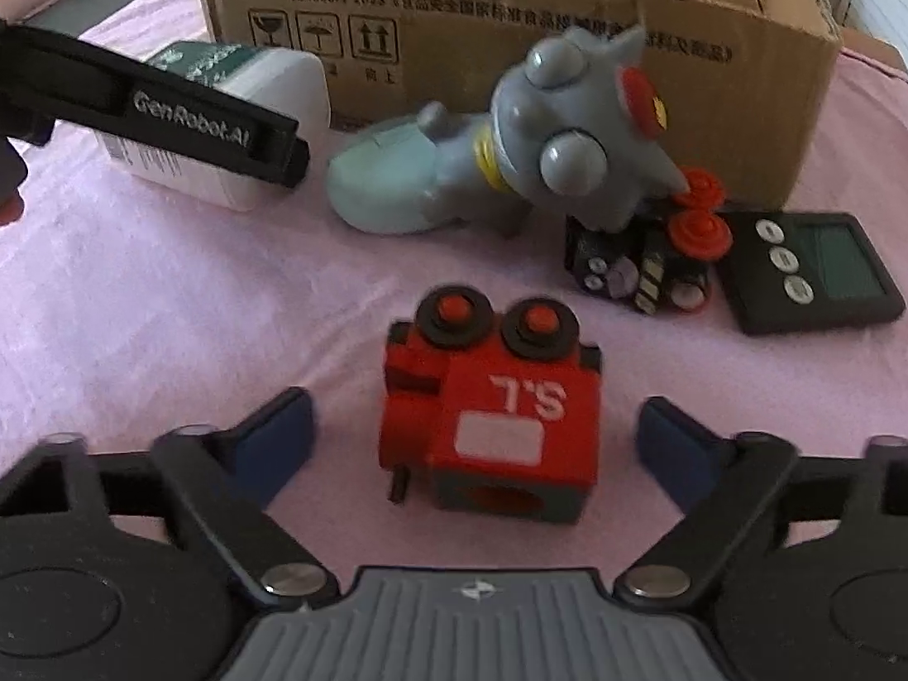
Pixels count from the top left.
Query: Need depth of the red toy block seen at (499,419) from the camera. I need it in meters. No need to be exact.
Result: Its depth is about 0.13 m.
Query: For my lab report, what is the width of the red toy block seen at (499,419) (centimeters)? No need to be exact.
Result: Around 5 cm, I'd say.
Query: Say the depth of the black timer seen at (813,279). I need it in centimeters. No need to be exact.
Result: The depth is 19 cm.
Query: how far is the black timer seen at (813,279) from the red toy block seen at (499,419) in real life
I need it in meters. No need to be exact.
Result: Approximately 0.13 m.
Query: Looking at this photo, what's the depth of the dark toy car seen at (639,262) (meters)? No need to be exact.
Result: I'd estimate 0.18 m.
